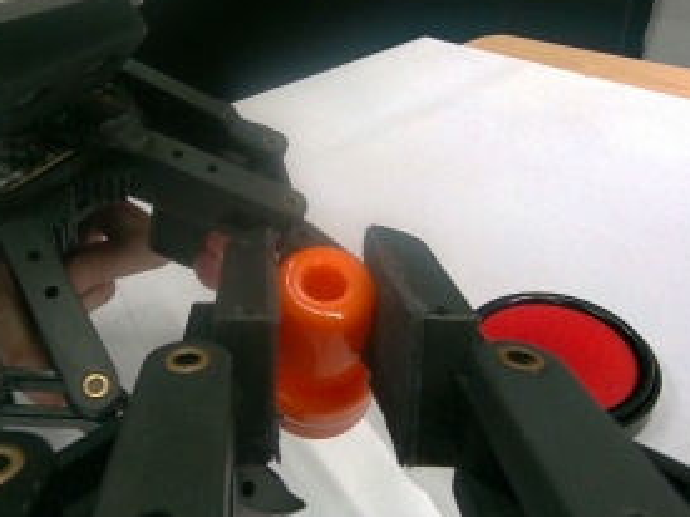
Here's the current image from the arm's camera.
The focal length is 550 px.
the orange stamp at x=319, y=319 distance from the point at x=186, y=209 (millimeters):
76
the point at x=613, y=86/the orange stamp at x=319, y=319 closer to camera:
orange stamp at x=319, y=319
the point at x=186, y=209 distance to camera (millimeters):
142
